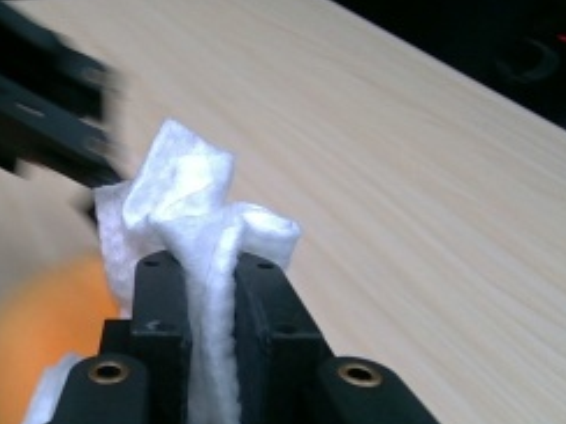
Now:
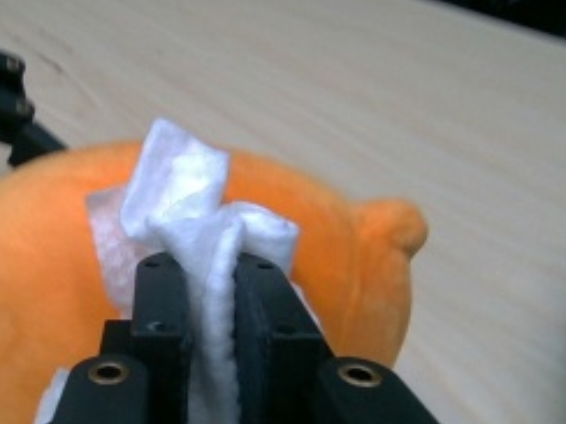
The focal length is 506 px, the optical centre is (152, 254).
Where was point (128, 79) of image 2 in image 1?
[196, 121]
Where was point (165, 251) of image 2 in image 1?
moved
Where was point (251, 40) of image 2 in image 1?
[319, 100]
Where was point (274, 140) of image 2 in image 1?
[348, 218]
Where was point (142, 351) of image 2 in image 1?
on the gripper
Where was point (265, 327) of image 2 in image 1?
on the gripper
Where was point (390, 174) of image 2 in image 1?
[465, 278]
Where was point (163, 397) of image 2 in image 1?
on the gripper
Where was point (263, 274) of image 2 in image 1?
on the gripper
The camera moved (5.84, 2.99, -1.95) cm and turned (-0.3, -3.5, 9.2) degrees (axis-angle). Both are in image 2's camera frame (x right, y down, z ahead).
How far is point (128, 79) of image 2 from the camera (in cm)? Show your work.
Match in image 1: (196, 121)
Lens distortion: small
Without the rotation = (196, 121) rotated by (0.3, 3.5, -9.2) degrees = (205, 110)
Shift in x = 205 - 128 = 77 px
Pixels from centre = 205 - 152 = 53 px
Depth = (focal length × move right - pixels from centre × move ahead) / shift = (506 × 5.84 - 53 × (-1.95)) / 77 = (2955.04 - (-103.35)) / 77 = 3058.39 / 77 = 39.7 cm
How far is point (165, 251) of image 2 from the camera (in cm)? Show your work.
Match in image 1: it moved, so can't triangulate
Estimated depth ≈ 10.9 cm
